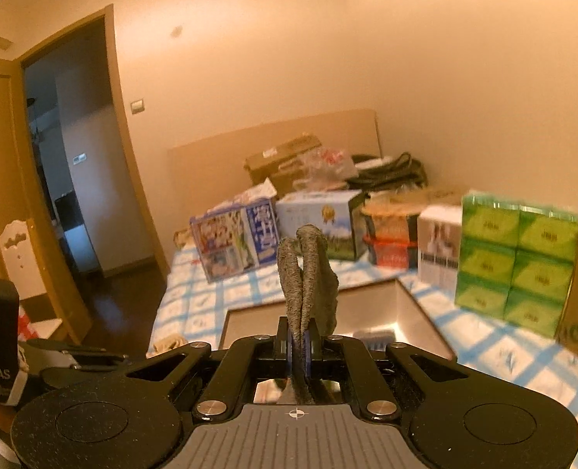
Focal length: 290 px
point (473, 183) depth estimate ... 113.1 centimetres
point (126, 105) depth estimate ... 145.3 centimetres
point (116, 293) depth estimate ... 237.4 centimetres
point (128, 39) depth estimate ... 131.5 centimetres
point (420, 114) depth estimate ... 135.9 centimetres
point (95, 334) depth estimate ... 173.5 centimetres
